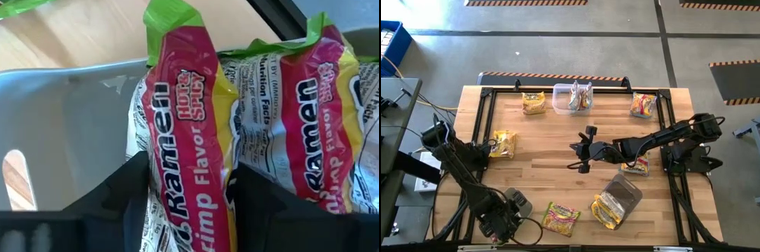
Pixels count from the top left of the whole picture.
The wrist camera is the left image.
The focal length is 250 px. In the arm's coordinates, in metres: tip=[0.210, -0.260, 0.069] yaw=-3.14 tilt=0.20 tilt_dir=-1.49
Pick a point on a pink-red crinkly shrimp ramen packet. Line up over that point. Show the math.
Pink-red crinkly shrimp ramen packet: at (186, 134)
Spot straight below the gripper: (183, 164)
Gap right in the picture: about -0.001 m
Gap up in the picture: about 0.020 m
Picture right, in the arm's axes = (cos(yaw), sin(yaw)) = (cos(-3.14), sin(-3.14)) = (-1.000, -0.002)
Picture up, in the arm's axes = (-sin(yaw), cos(yaw)) = (0.002, -1.000)
Move = gap right * picture right + gap up * picture up = -0.001 * (-1.000, -0.002) + 0.020 * (0.002, -1.000) = (0.001, -0.020) m
Goal = tip + move = (0.210, -0.260) + (0.001, -0.020) = (0.211, -0.280) m
Distance to move = sqrt(0.001^2 + (-0.020)^2) = 0.02002 m
Lined up before moving (within 0.02 m)? 0.02002 >= 0.02, so no
